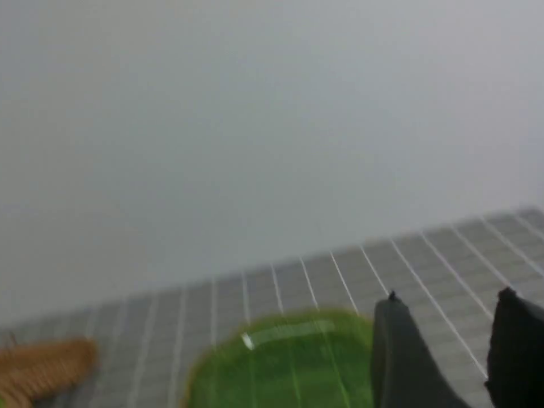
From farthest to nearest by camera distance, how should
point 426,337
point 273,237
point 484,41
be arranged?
point 273,237 > point 484,41 > point 426,337

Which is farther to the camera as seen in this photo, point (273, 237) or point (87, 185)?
point (273, 237)

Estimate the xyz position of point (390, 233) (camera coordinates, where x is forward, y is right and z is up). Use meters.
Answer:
(0.815, 0.185, -0.046)

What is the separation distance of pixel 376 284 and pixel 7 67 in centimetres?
56.1

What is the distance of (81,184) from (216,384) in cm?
33.6

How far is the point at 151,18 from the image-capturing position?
626 millimetres

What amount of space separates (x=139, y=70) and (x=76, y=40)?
8.2 cm

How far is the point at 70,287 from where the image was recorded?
78.9 cm

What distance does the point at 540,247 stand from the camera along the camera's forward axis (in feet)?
2.373

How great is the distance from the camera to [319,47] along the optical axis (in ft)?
2.188

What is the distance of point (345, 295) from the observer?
28.47 inches

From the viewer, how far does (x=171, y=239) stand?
2.533ft

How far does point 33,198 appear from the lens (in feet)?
2.336

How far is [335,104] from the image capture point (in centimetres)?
70.5

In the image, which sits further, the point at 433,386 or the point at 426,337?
the point at 426,337

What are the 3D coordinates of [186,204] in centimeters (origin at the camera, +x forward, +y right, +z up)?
(74.6, -12.6, 0.0)

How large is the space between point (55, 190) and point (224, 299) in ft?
0.954

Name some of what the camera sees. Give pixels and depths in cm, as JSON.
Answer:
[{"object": "blurred plate", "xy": [284, 362], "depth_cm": 61.4}]
